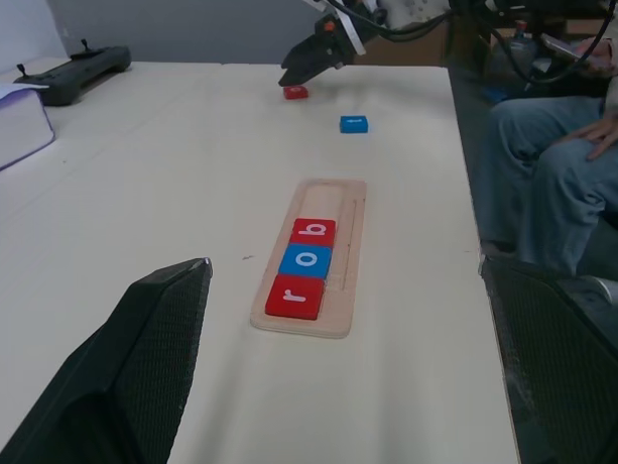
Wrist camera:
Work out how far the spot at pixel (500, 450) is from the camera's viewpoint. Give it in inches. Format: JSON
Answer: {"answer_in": 7.1}
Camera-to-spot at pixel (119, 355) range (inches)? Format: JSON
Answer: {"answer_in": 2.4}
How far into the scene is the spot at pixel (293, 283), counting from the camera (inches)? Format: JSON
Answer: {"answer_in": 10.4}
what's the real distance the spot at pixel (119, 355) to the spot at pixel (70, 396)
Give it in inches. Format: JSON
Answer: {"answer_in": 0.3}
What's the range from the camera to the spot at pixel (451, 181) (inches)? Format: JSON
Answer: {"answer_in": 14.8}
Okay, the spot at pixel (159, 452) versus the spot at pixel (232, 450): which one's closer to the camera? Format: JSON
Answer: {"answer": "spot at pixel (159, 452)"}
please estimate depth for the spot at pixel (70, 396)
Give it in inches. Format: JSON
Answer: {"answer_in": 2.2}
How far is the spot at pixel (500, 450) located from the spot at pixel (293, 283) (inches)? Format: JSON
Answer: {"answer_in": 5.8}
